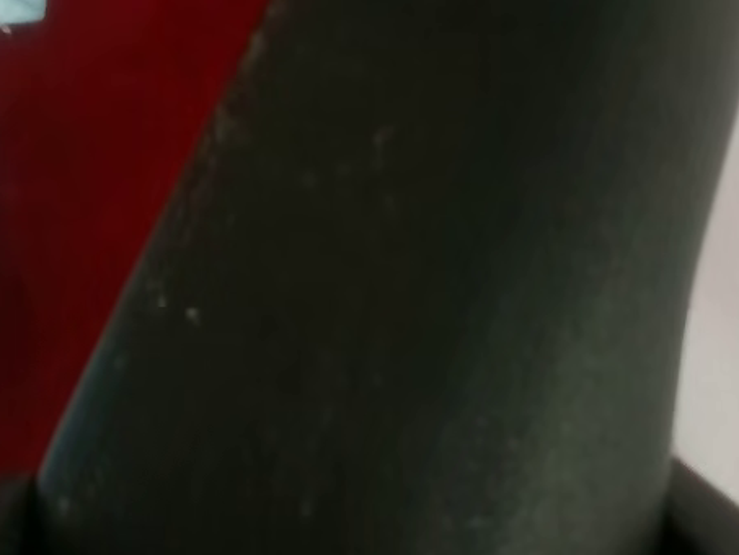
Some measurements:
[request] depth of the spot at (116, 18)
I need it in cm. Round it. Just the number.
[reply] 34
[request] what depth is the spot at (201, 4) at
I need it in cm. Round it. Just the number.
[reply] 35
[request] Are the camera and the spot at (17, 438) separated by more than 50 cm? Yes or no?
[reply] no
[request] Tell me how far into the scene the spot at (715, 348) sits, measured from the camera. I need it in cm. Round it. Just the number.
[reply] 38
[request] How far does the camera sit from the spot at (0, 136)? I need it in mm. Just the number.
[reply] 318
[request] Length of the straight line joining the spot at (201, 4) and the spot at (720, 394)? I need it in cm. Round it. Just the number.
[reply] 24
